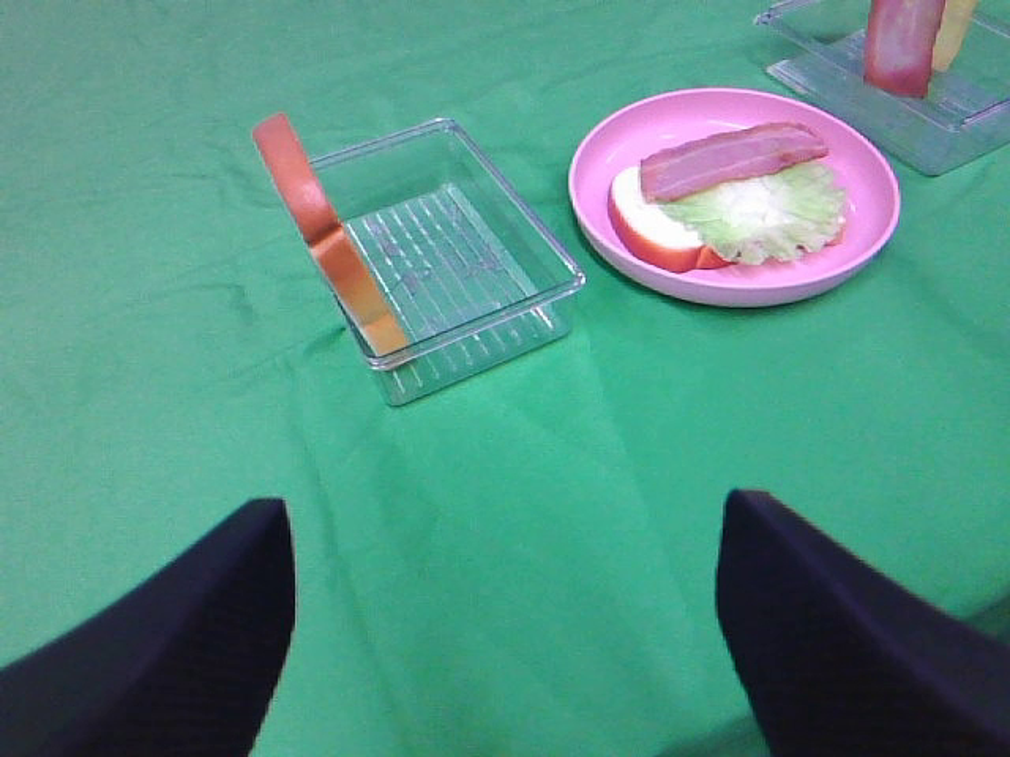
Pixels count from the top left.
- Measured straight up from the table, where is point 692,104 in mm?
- 28 mm
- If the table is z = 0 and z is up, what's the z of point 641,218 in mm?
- 24 mm
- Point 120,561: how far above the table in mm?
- 0 mm
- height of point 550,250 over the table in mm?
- 45 mm
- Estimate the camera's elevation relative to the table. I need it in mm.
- 355 mm
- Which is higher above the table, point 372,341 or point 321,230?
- Point 321,230
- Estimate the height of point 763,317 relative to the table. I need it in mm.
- 0 mm
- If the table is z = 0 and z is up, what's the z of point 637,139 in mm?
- 17 mm
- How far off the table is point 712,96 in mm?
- 32 mm
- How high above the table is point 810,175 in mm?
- 31 mm
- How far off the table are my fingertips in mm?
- 244 mm
